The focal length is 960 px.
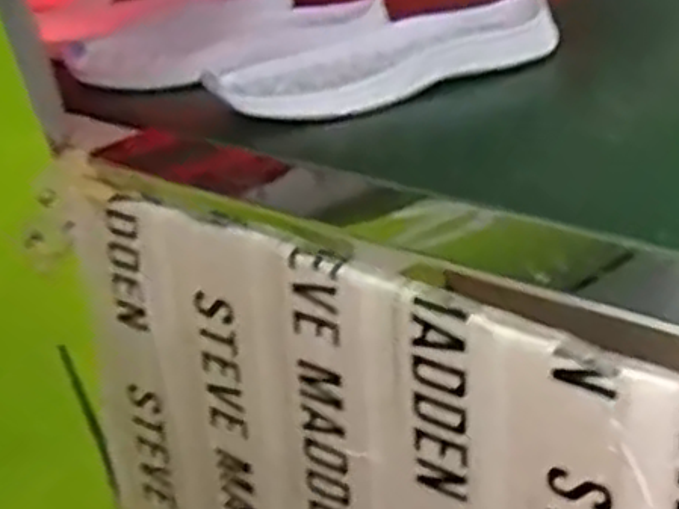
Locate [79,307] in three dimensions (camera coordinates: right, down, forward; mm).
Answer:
(-123, 26, 512)

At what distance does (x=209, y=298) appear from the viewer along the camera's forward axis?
0.446 m

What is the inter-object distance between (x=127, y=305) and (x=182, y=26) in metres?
0.254

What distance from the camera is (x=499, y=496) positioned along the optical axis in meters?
0.352

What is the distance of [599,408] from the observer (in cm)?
30.7

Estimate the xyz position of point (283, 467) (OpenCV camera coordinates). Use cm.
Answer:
(-2.2, 9.5, 44.5)

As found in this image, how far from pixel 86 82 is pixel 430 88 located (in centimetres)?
23.3

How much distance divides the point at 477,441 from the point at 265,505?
149 mm

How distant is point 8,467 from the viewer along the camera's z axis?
1.789 ft

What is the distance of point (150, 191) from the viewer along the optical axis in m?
0.476

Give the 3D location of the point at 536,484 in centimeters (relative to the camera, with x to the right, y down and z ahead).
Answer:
(7.0, 8.2, 33.6)

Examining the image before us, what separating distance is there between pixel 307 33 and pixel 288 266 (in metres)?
0.250

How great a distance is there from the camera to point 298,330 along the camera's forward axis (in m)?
0.404

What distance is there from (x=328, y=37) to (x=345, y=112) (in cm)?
9.3

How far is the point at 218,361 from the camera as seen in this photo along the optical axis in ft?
1.496

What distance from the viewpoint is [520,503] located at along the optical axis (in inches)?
13.56

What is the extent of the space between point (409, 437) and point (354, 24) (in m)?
0.298

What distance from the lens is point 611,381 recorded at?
11.74 inches
